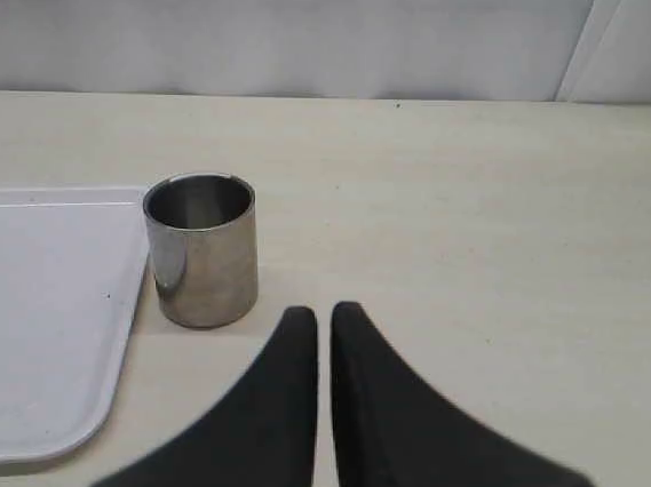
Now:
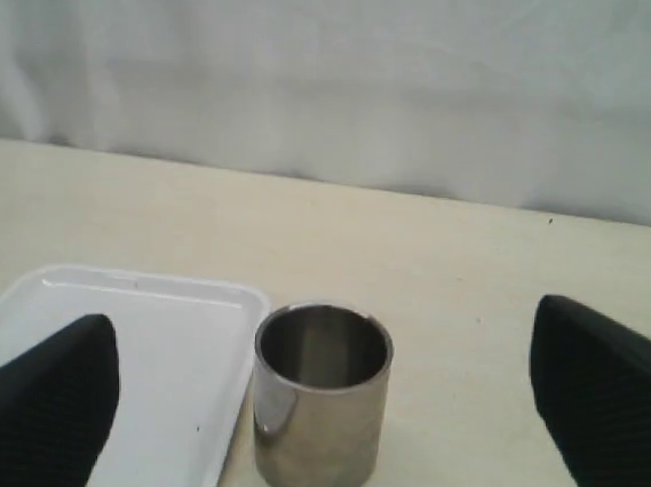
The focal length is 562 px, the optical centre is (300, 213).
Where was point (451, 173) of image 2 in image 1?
[313, 74]
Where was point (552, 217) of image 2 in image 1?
[399, 103]
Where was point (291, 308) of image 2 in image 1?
[171, 180]
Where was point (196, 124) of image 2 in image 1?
[66, 50]
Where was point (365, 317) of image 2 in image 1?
[228, 177]
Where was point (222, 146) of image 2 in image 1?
[97, 71]
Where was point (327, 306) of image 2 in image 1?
[199, 176]
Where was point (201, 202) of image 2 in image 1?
[84, 125]
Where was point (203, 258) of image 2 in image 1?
[93, 171]
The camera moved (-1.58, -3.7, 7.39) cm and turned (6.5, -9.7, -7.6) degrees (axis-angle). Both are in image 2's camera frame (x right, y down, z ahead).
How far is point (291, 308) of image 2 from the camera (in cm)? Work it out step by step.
Match in image 1: (171, 180)
Lens distortion: small
Corrected for the turn = (171, 180) rotated by (-6.5, 9.7, 7.6) degrees = (269, 234)
Disparity in y = 234 - 308 = -74 px
Pixels from centre = 234 - 213 = 21 px
Depth = (focal length · move down - pixels from centre · move ahead) / disparity = (562 · (-3.7) - 21 · 7.39) / (-74) = (-2079.4 - 155.19) / (-74) = -2234.59 / (-74) = 30.2 cm
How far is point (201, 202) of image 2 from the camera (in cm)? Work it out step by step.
Match in image 1: (84, 125)
Lens distortion: small
Corrected for the turn = (84, 125) rotated by (-6.5, 9.7, 7.6) degrees = (198, 172)
Disparity in y = 172 - 202 = -30 px
Pixels from centre = 172 - 213 = -41 px
Depth = (focal length · move down - pixels from centre · move ahead) / disparity = (562 · (-3.7) - (-41) · 7.39) / (-30) = (-2079.4 - (-302.99)) / (-30) = -1776.41 / (-30) = 59.2 cm
